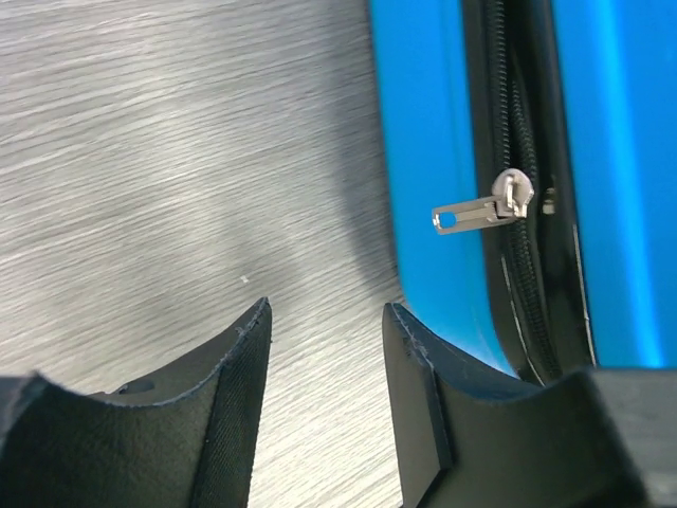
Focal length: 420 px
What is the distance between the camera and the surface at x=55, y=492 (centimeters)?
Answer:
About 3.5 cm.
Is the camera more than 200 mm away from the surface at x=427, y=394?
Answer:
no
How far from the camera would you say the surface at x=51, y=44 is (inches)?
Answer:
7.3 in.
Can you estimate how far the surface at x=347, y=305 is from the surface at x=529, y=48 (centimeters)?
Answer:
Somewhere around 15.9 cm.
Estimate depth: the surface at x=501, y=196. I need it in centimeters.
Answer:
It's about 14.0 cm away.
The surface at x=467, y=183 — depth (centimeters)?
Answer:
About 15.5 cm.
